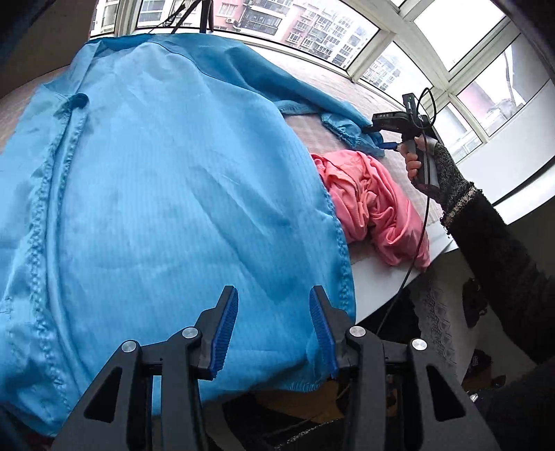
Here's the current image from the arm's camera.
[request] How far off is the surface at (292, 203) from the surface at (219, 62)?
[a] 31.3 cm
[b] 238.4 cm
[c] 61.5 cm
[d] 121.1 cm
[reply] a
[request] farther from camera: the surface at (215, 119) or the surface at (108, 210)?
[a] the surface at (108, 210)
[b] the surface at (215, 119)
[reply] b
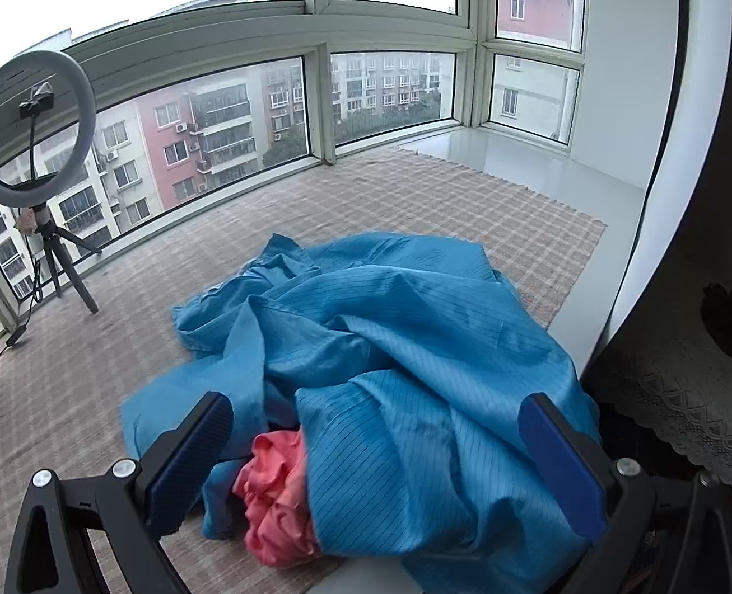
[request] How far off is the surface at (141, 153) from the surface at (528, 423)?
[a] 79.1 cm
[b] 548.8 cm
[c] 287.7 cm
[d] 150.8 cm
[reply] a
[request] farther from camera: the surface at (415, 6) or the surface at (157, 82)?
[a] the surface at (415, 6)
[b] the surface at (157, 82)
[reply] a
